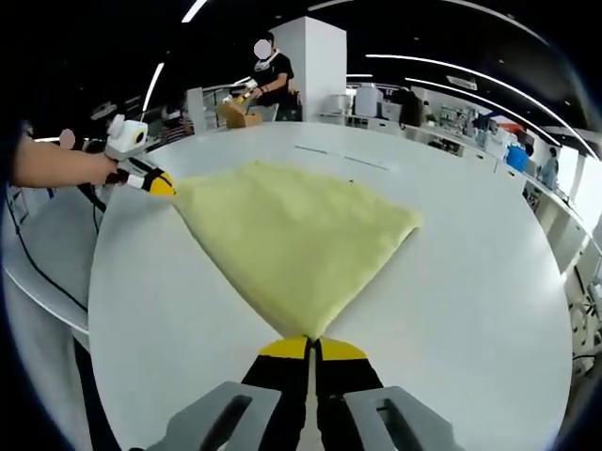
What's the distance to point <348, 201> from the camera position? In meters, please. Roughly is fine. The distance between the lens and point <348, 201> is 0.25 meters.
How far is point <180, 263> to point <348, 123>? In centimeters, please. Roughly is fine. Measured point to point, point <180, 263> and point <348, 123> are 301 centimeters apart.
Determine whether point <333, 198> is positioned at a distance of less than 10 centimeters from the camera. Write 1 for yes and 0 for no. 0
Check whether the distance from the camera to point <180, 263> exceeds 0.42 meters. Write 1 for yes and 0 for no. 0
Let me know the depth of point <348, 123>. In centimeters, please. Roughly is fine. The camera is separated from point <348, 123> by 252 centimeters.
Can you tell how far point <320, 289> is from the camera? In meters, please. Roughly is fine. Point <320, 289> lies at roughly 0.15 meters from the camera.
